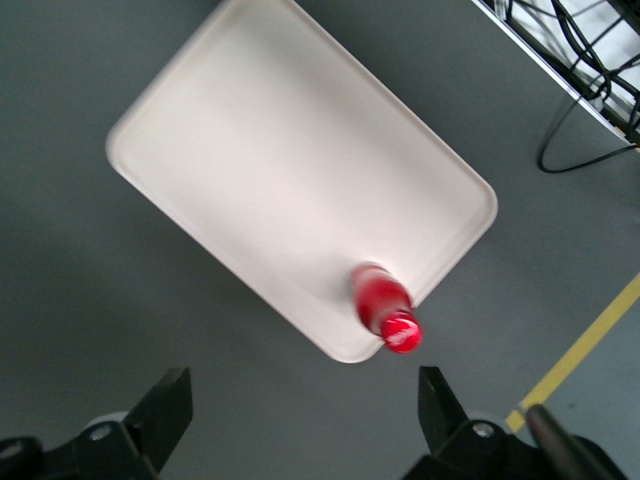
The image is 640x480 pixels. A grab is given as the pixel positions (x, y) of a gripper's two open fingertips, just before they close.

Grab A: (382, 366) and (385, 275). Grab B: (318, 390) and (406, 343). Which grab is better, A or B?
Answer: A

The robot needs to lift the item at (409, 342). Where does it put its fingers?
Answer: [[346, 341], [432, 290]]

